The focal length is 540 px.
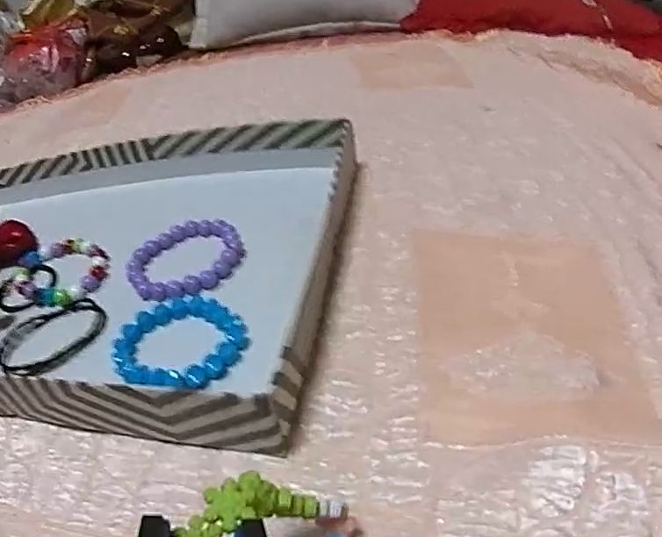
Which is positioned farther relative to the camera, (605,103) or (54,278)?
(605,103)

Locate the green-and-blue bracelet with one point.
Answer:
(237, 504)

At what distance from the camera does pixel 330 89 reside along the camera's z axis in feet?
1.654

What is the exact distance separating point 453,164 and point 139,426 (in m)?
0.266

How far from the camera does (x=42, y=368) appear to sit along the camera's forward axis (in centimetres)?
24.3

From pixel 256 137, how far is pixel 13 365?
21.4 centimetres

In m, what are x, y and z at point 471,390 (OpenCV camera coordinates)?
(0.058, 0.046, 0.210)

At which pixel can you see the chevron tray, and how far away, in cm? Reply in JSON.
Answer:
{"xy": [131, 411], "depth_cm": 18.8}

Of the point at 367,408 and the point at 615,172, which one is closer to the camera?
the point at 367,408

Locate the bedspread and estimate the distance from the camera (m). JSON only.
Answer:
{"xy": [570, 367], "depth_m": 0.215}

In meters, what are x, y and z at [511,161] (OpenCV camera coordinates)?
(0.128, -0.078, 0.359)

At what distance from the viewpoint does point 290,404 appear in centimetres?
19.3

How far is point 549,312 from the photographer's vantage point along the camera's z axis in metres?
0.241

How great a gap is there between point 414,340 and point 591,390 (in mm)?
81

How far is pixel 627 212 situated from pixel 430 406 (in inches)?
8.04

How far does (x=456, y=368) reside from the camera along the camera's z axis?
21.9 centimetres

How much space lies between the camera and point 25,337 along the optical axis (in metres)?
0.266

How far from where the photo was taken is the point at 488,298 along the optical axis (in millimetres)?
252

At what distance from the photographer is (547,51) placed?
1.713 ft

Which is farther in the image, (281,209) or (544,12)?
(544,12)
